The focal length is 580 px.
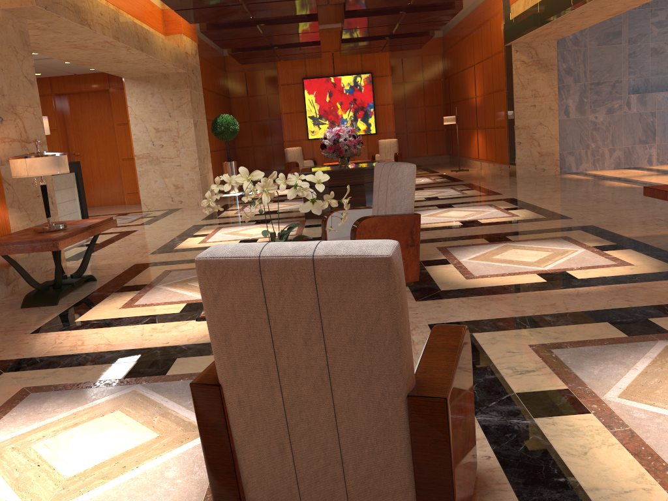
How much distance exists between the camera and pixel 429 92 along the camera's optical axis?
1863 centimetres

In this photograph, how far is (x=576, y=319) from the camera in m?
3.51

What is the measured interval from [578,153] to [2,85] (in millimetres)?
10686

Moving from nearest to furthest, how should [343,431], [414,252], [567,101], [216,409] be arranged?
[343,431] → [216,409] → [414,252] → [567,101]

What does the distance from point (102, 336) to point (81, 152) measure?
11.0 meters

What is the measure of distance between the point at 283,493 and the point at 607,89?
12.4m

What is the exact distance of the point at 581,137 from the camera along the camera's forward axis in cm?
1219

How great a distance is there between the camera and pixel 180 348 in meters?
3.60

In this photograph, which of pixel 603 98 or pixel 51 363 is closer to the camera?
pixel 51 363

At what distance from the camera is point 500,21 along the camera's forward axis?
12.3 metres

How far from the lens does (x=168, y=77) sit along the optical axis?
11798 millimetres

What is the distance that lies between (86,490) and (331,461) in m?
1.13

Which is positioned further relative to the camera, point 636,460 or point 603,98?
point 603,98

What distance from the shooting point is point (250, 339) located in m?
1.54

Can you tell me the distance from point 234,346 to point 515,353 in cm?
199

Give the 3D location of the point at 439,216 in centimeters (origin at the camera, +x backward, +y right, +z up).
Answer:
(-790, 144, 14)

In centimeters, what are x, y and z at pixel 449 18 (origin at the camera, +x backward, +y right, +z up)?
(-1138, 228, 411)

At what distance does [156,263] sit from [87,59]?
460cm

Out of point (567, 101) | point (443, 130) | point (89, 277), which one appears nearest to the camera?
point (89, 277)

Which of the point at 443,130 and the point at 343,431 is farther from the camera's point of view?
the point at 443,130

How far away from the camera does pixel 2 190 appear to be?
5.43 meters

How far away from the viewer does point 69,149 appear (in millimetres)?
13673

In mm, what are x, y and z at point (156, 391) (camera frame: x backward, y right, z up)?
(-2996, -918, -848)
